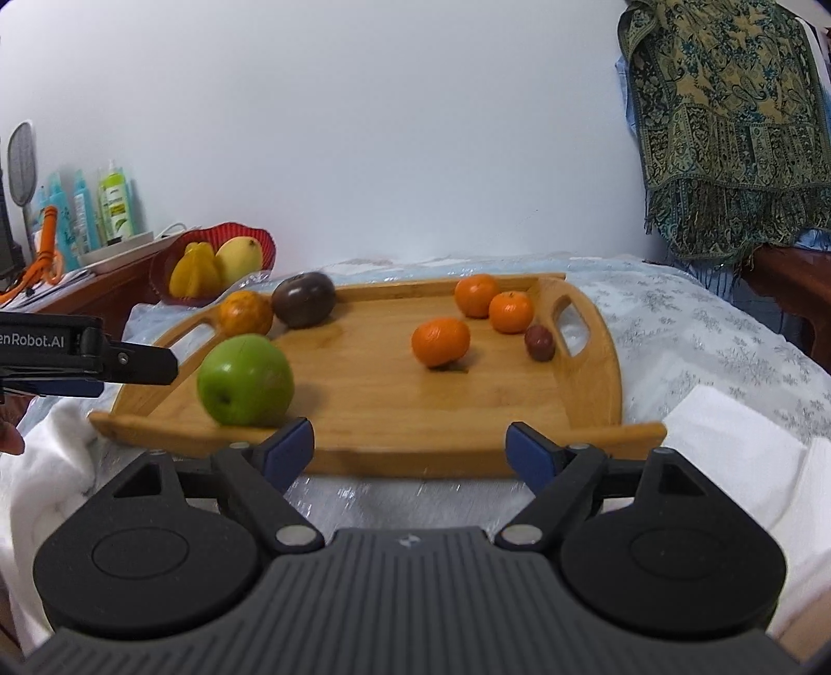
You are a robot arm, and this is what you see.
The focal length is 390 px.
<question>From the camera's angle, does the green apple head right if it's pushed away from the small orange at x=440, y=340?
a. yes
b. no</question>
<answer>b. no</answer>
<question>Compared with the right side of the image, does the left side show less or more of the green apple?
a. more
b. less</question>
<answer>a. more</answer>
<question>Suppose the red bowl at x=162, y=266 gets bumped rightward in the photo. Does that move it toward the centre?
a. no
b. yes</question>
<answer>b. yes</answer>
